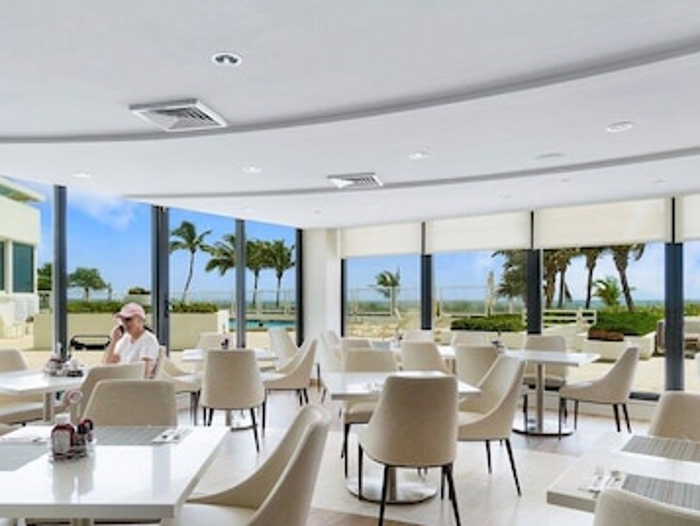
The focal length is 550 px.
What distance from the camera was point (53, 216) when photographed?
230 inches

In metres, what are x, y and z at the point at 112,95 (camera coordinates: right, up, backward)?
(-1.47, 1.02, -3.44)

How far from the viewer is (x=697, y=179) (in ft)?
18.4

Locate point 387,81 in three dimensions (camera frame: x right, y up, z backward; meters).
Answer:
(0.21, 1.05, -3.36)

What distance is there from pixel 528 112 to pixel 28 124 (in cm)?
346

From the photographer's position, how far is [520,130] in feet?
13.6

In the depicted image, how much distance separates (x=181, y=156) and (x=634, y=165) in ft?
12.9

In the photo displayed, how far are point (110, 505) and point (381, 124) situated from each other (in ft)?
10.2

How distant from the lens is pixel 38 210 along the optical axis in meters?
5.99

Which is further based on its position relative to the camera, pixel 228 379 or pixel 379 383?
pixel 228 379

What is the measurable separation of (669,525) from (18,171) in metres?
5.65

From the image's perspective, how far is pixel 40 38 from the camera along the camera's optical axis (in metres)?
2.67

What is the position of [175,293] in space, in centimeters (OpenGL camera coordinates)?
(-251, -45, -781)

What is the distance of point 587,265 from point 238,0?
627 cm

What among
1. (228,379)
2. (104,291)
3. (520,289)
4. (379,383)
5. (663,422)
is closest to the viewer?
(663,422)

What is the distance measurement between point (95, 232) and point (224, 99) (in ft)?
11.3

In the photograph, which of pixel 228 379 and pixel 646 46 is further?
pixel 228 379

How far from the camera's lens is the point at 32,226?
608 cm

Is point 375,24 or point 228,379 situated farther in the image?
point 228,379

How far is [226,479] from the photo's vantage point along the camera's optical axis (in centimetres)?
409

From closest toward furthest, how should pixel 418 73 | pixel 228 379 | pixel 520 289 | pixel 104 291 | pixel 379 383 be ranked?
pixel 418 73, pixel 379 383, pixel 228 379, pixel 104 291, pixel 520 289

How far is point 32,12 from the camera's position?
2446mm

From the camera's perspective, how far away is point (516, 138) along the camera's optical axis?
435cm
